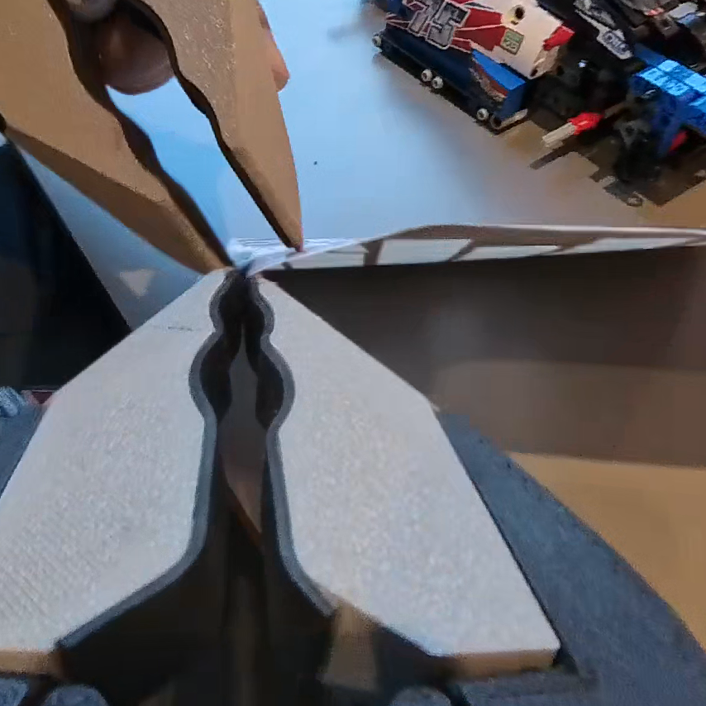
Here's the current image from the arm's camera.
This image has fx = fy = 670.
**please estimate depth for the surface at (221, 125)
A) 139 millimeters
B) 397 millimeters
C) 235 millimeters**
A

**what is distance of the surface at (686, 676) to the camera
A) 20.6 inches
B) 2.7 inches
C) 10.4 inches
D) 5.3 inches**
B

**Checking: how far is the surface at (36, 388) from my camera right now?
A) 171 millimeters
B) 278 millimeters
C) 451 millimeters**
B

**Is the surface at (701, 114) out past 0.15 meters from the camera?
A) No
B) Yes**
B

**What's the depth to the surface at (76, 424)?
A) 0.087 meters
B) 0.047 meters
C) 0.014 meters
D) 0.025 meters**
A

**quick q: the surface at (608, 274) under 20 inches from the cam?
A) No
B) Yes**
B

